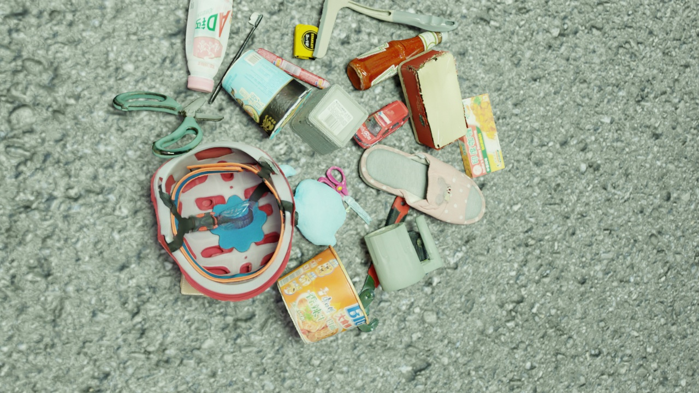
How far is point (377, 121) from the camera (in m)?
0.89
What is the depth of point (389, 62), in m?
0.90
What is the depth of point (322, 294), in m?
0.80
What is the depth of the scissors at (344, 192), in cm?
92.7
